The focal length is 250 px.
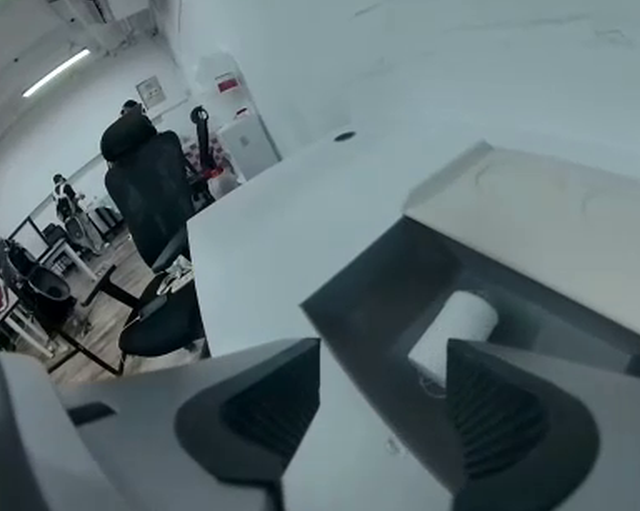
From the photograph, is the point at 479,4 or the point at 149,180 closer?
the point at 479,4

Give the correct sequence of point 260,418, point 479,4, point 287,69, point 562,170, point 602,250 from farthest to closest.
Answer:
point 287,69 > point 479,4 > point 562,170 > point 602,250 > point 260,418

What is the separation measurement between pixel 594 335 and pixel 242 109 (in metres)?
1.845

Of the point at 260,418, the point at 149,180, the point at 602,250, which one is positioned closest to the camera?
the point at 260,418

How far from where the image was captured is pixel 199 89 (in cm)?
135.0

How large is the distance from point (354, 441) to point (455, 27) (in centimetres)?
58.0

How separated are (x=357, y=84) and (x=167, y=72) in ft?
16.756

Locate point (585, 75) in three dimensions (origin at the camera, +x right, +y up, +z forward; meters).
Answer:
(0.352, 0.241, 0.165)

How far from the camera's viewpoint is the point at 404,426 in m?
0.157

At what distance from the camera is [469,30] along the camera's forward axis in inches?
10.56

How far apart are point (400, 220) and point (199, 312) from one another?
93.4 cm

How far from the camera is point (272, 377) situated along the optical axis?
0.241 ft

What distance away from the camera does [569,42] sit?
0.509 feet

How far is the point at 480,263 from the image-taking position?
0.174 meters

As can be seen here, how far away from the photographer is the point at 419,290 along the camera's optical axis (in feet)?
0.721

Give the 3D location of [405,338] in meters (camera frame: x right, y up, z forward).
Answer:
(0.071, -0.073, 0.205)

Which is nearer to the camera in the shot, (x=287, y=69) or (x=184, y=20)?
(x=287, y=69)

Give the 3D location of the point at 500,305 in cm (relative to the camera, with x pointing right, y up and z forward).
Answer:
(15.0, -4.8, 18.0)

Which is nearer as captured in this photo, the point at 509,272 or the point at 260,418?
the point at 260,418

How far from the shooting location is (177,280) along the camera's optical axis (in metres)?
1.133

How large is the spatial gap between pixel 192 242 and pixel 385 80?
589 mm

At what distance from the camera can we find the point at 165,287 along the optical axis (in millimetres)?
1136

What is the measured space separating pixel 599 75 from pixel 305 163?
2.017 feet
